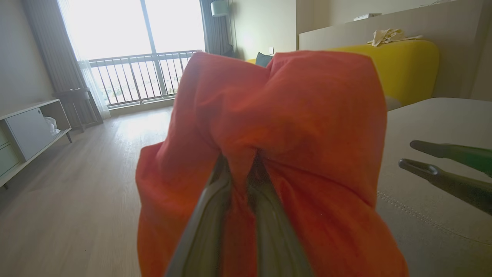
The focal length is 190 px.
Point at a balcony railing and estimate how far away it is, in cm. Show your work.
Position in the image: (137, 78)
Opposite edges: (143, 54), (148, 100)
Size in pixels = sqrt((148 - 143)^2 + (100 - 54)^2) = 46 px
Real size: about 71.8 cm
Depth = focal length * real size / size in pixels = 190 * 71.8 / 46 = 296.6 cm
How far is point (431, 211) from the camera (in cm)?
33.0
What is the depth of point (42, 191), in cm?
112.6
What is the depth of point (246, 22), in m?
2.74
